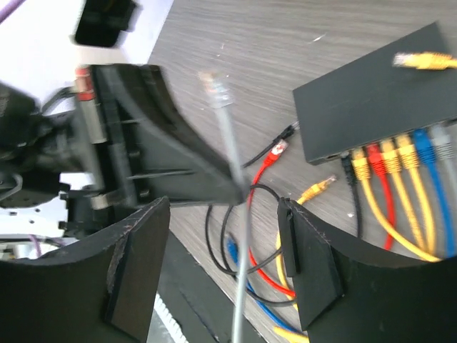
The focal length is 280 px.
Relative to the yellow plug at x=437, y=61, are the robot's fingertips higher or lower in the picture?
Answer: Lower.
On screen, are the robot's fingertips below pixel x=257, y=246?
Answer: Nope.
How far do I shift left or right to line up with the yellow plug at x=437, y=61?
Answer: 188 millimetres right.
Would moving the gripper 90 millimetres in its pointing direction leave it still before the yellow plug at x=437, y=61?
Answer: Yep.
